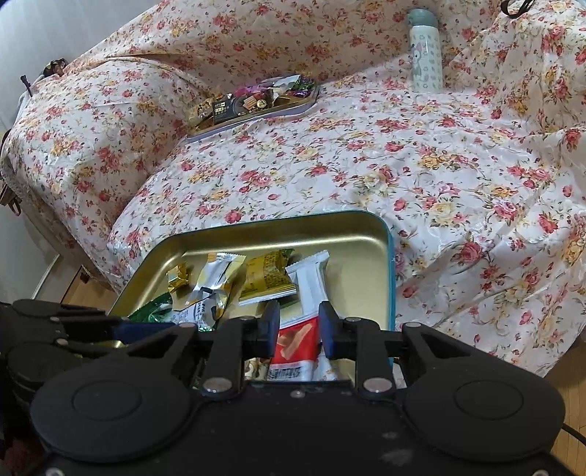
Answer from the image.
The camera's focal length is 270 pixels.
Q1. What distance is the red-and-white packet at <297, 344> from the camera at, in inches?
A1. 7.5 in

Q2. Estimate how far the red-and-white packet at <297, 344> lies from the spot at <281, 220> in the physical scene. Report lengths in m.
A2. 0.133 m

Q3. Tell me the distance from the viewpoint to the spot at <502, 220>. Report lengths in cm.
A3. 21.9 cm

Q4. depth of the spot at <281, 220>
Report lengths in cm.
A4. 28.2 cm

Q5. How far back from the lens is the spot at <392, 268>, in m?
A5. 0.195 m

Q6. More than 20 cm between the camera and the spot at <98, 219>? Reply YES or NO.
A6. YES

